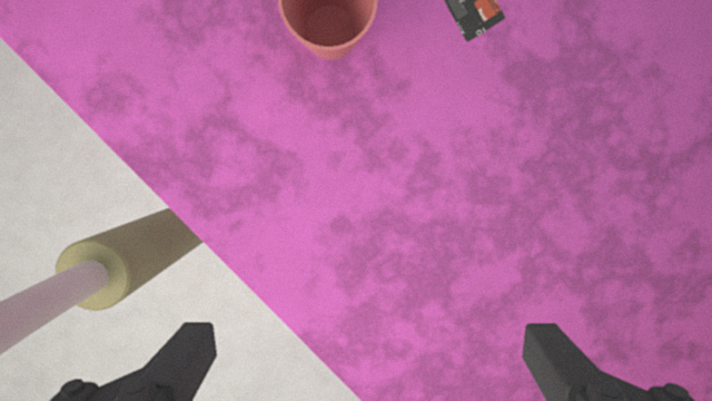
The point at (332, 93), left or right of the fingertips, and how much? 4.2 centimetres to the left
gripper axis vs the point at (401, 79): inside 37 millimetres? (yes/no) No
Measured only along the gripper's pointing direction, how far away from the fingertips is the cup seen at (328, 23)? Approximately 40.7 centimetres
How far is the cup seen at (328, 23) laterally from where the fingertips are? 4.6 centimetres to the left
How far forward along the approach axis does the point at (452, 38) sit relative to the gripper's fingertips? Approximately 41.8 centimetres
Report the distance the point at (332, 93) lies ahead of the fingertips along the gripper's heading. Approximately 40.0 centimetres
